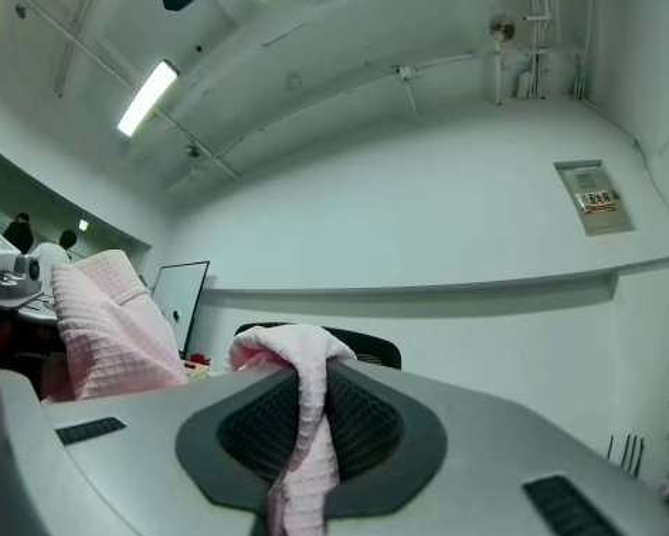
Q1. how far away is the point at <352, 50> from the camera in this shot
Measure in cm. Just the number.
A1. 132.3

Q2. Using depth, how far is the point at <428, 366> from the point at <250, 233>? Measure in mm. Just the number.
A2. 1985

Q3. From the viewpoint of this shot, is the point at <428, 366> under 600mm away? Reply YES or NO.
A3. NO

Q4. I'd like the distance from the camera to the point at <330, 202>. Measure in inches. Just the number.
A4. 69.6

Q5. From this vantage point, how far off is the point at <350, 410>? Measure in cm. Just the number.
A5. 8.2

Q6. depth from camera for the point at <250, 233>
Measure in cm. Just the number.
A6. 214.2

